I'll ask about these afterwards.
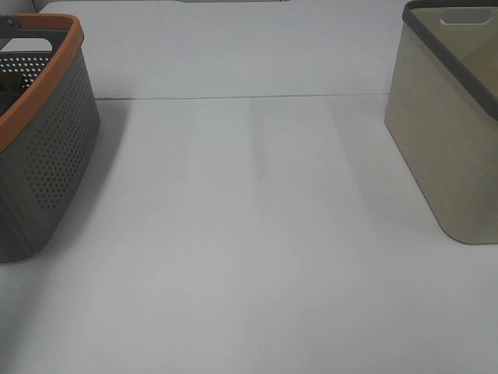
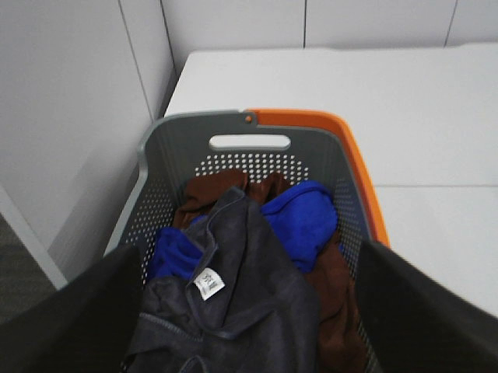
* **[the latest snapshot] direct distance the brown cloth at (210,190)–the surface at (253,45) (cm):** 71.7
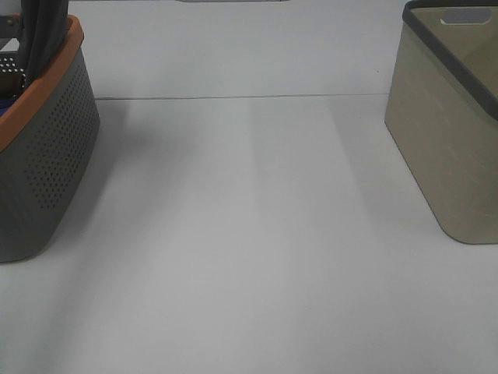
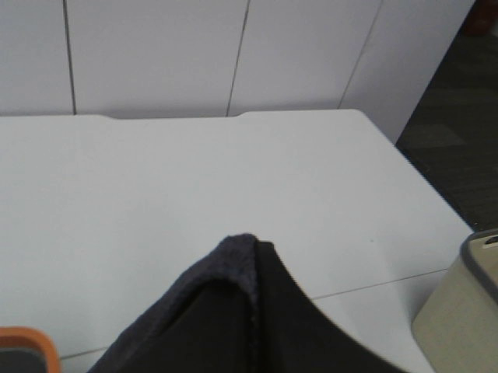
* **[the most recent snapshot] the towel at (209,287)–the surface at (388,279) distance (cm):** 74.3
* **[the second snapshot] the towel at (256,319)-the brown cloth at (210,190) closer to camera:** towel
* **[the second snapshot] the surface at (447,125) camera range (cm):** 79.8
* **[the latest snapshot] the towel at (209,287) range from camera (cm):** 8.9
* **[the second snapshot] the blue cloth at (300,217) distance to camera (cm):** 49.8
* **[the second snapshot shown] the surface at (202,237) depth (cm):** 49.1
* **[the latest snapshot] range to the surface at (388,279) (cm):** 75.1
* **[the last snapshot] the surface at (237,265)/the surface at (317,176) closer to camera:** surface at (237,265)
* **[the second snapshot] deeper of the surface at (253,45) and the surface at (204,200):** surface at (253,45)
